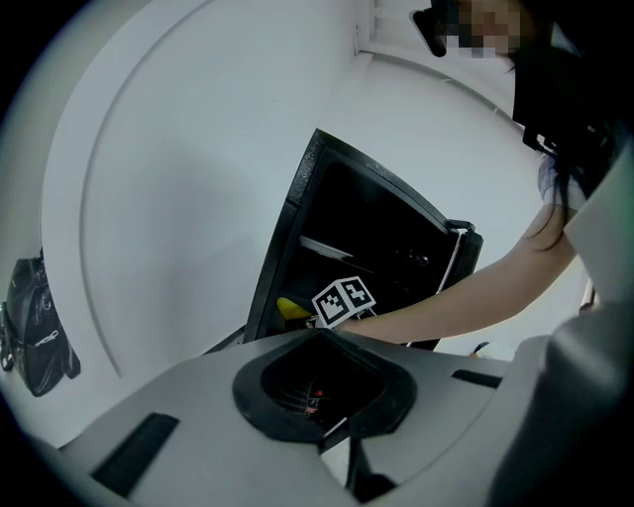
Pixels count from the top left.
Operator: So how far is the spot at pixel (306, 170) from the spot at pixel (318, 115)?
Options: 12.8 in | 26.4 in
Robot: 26.4 in
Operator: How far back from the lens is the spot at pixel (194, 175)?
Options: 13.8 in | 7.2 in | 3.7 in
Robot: 13.8 in
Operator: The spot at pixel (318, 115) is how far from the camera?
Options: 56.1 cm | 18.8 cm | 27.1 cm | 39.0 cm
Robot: 56.1 cm
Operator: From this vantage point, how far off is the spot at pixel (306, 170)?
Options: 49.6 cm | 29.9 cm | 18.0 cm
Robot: 18.0 cm
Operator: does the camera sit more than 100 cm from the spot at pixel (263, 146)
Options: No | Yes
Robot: No
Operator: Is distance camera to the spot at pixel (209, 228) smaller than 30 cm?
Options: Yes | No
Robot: No
